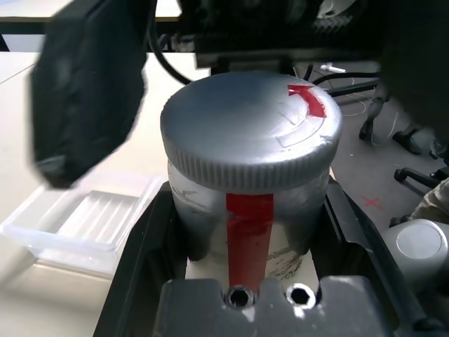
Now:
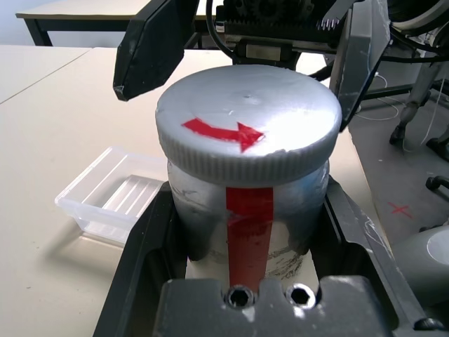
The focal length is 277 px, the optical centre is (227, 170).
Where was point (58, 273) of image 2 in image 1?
[7, 310]
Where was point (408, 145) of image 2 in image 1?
[376, 139]
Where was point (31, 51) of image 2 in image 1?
out of view
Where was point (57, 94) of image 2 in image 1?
[10, 105]
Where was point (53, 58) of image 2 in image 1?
[6, 65]
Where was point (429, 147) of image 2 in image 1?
[395, 141]
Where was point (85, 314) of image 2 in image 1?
out of view
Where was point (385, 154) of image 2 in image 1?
[355, 149]
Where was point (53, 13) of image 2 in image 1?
[7, 15]
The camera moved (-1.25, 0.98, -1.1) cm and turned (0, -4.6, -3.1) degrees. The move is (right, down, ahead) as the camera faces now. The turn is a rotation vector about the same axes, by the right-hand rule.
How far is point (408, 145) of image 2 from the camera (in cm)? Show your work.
In image 1: (376, 139)
Lens distortion: small
With the camera's turn undone = (376, 139) rotated by (0, 4.6, 3.1) degrees = (408, 147)
Parallax in y = 147 − 145 = 2 px, too small to triangulate
Depth ≈ 165.3 cm
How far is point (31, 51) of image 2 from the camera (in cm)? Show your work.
In image 1: out of view, so can't triangulate
Depth ≈ 68.1 cm
